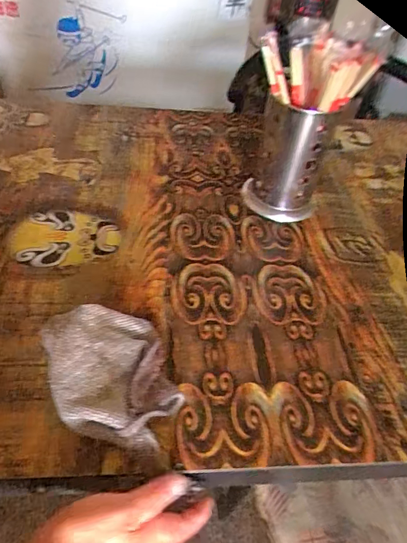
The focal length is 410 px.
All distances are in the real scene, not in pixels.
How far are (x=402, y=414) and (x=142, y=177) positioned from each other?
0.49 metres

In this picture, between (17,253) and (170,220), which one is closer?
(17,253)

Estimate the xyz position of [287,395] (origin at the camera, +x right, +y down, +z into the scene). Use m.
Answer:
(0.086, 0.127, 0.418)

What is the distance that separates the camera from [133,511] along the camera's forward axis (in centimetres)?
29.0

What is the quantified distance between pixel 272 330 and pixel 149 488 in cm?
22.6

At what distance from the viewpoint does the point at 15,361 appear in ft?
1.36

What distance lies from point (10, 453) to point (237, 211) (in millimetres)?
431

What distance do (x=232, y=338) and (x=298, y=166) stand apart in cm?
27.5

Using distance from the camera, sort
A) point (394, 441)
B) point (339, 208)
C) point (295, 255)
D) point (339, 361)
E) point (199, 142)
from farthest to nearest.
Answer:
point (199, 142)
point (339, 208)
point (295, 255)
point (339, 361)
point (394, 441)

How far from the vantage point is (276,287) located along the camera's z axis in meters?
0.52

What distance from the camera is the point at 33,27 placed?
198.6 centimetres

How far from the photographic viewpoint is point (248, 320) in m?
0.48

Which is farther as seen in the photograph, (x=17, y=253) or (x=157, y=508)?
(x=17, y=253)

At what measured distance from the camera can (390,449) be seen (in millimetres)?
389

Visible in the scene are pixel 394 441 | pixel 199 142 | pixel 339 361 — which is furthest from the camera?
pixel 199 142

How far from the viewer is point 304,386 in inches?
16.81

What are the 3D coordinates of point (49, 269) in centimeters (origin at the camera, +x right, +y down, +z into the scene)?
(-19.0, -0.2, 50.5)

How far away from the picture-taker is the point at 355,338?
18.76 inches

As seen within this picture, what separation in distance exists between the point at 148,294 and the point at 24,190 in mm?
296

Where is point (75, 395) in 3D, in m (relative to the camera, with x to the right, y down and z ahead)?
(-0.112, 0.109, 0.357)

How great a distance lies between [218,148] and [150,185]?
180mm

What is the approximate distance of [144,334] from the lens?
42.7 cm

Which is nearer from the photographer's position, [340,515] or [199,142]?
[340,515]
